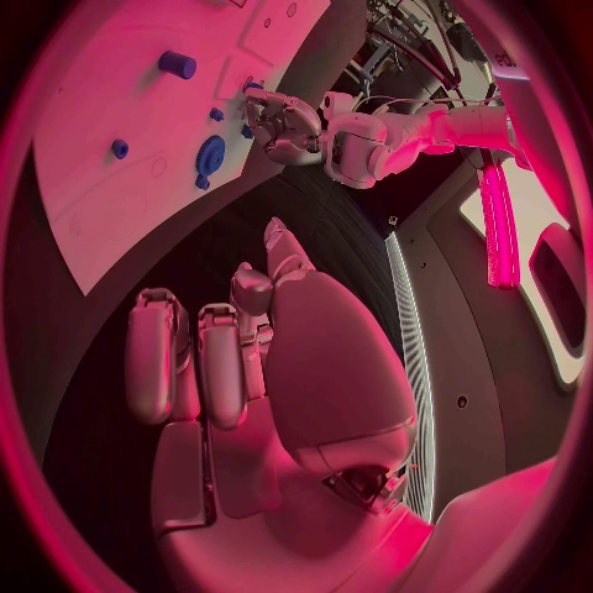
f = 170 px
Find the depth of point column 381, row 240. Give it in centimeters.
about 274.6 centimeters
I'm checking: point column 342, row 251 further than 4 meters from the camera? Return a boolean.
false
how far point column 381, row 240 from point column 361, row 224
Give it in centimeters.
about 73.2 centimeters
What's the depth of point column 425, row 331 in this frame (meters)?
about 1.336 meters
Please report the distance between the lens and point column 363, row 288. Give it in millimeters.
about 1472 millimeters
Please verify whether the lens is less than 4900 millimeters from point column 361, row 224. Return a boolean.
true
